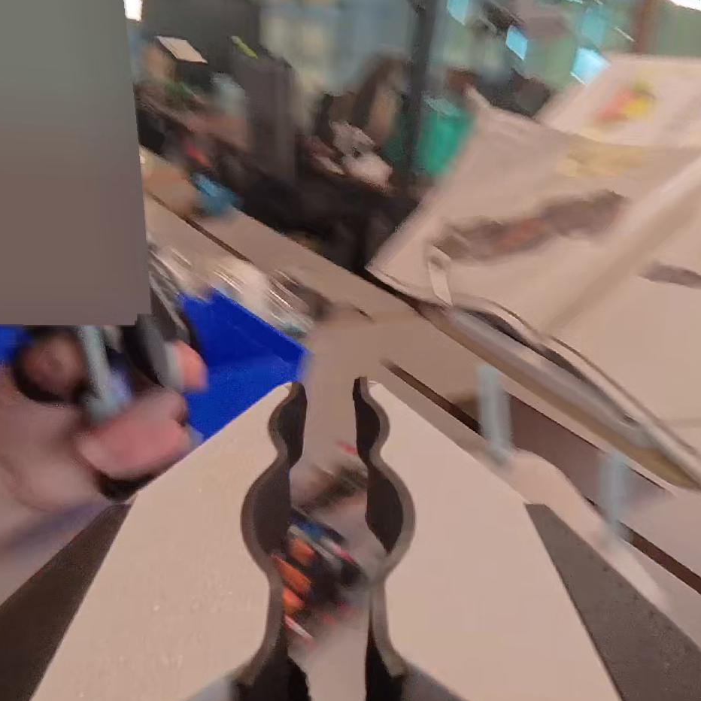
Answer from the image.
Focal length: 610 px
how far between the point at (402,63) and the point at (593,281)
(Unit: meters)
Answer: Somewhere around 3.119 m.
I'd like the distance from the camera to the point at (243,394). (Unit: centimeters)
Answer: Close to 56.0 cm.
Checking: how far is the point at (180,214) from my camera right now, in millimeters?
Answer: Roughly 1661 mm.
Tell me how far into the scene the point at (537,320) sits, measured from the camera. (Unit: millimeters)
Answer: That's 448 mm.
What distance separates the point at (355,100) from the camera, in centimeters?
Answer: That's 339.7 cm.
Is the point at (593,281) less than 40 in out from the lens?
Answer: Yes.
